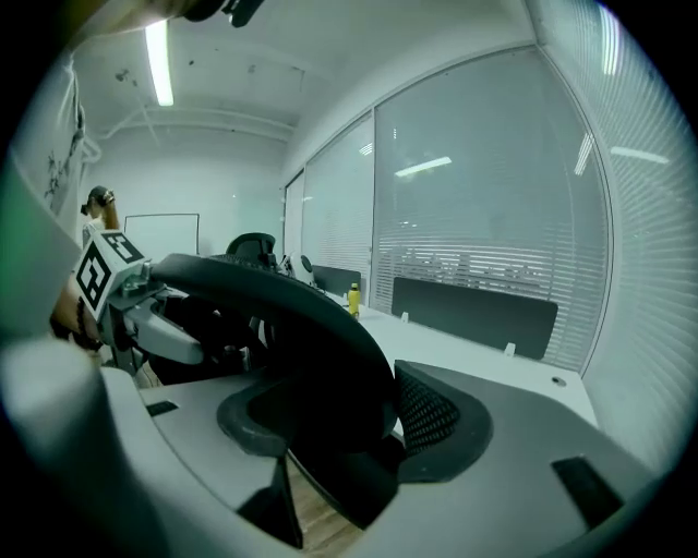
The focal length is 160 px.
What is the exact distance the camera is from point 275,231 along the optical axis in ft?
9.042

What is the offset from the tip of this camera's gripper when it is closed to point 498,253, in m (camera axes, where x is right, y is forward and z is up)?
(0.622, 0.446, 0.163)

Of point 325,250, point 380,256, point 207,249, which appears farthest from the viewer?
point 207,249

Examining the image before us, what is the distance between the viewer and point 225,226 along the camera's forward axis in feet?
7.517

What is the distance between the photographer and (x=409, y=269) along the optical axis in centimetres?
90.5

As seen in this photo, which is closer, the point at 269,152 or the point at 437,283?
the point at 437,283

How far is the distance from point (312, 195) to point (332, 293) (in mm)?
1186

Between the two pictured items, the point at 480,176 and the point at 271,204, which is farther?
the point at 271,204

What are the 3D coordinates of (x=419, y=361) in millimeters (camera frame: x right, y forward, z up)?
(243, 538, -296)

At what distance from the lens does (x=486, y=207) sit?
0.569 meters

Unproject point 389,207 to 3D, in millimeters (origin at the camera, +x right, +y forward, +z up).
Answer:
(239, 980, 456)

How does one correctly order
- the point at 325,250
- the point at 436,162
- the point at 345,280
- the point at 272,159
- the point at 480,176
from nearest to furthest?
the point at 480,176, the point at 436,162, the point at 345,280, the point at 325,250, the point at 272,159

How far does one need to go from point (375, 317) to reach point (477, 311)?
0.549 meters

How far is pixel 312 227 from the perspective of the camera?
1.792 m

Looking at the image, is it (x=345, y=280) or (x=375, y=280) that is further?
(x=345, y=280)

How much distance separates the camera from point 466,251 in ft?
2.173

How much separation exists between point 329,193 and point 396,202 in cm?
82.2

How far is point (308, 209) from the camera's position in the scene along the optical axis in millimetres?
1871

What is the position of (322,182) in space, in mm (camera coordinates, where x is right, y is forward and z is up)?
(-318, 1598, 1039)

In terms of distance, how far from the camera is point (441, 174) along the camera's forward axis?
2.324 feet

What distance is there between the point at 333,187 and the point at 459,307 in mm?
1439

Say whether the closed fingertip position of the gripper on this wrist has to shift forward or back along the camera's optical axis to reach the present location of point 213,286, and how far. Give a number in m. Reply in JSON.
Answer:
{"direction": "back", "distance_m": 0.049}

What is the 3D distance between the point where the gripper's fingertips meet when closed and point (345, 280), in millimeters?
1238

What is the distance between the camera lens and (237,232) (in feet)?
7.929

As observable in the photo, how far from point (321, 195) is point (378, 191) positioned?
2.734ft

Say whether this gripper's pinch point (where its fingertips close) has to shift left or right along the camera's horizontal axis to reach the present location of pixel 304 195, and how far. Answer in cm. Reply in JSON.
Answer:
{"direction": "left", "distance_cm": 60.0}

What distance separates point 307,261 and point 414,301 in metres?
1.040
